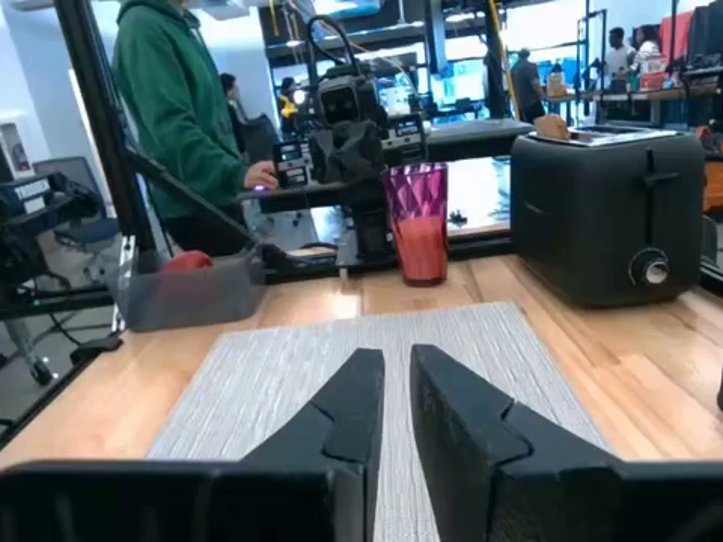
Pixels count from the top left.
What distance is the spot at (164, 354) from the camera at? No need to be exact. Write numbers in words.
fifty-eight centimetres
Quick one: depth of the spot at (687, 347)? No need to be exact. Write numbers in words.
forty-five centimetres
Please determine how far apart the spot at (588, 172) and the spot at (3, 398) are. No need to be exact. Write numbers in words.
two hundred seventy centimetres
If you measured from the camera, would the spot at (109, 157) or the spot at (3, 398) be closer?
the spot at (109, 157)
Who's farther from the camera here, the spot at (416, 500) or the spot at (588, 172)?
the spot at (588, 172)
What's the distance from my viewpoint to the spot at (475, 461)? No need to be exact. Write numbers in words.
seven centimetres
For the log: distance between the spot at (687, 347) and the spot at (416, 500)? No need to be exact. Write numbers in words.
thirty-one centimetres
